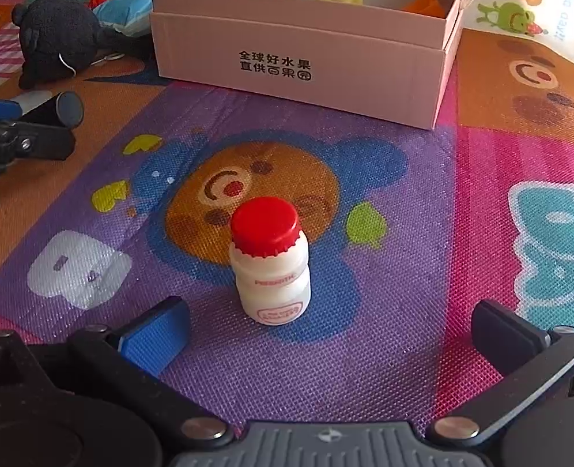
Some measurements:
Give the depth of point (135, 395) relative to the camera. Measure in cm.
6.6 cm

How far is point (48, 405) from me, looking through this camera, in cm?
5.8 cm

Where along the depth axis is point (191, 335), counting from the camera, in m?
0.155 m

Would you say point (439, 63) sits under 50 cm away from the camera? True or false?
true

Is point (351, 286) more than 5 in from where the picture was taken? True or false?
true

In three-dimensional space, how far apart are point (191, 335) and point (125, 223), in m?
0.072 m

